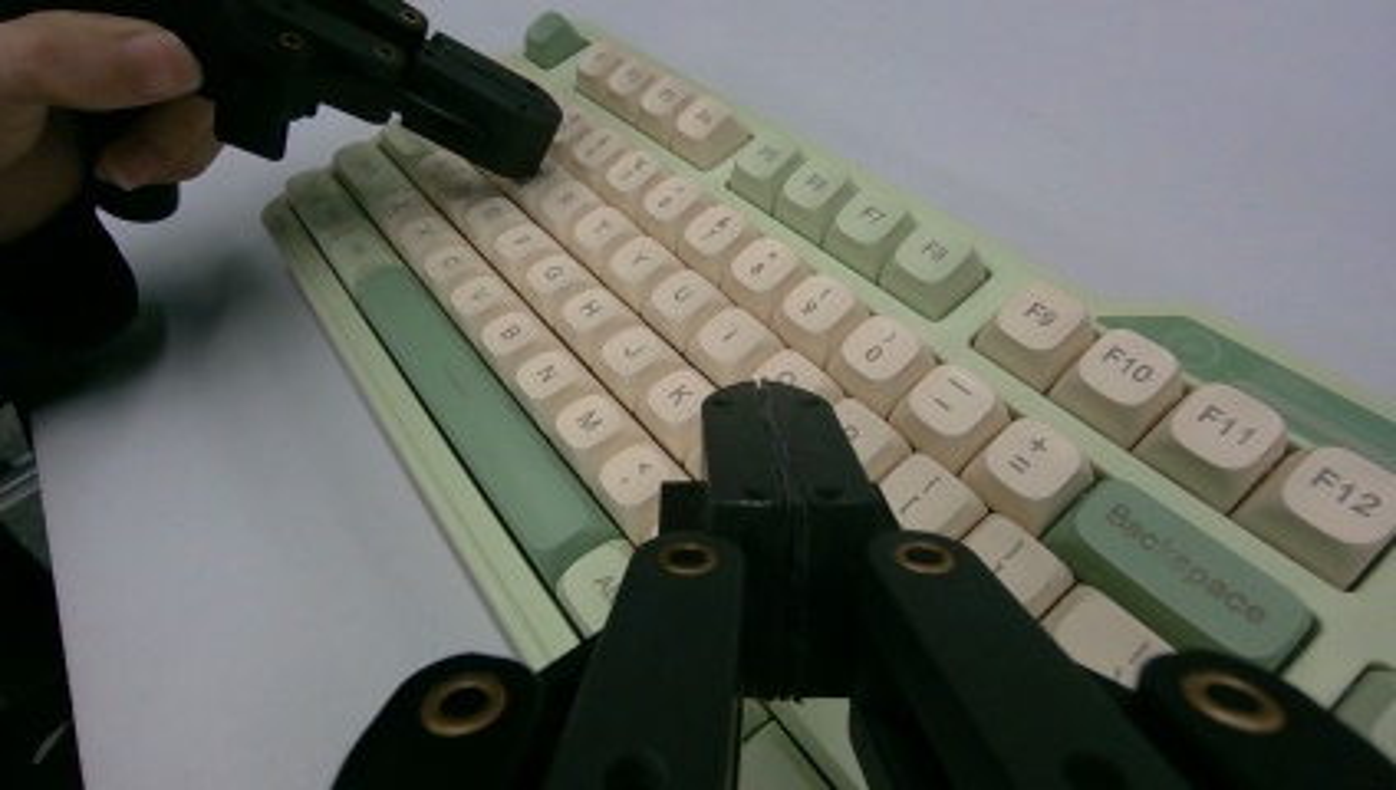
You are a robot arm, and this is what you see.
how wide the Backspace key is? Roughly is fine.
Approx. 0.02 m.
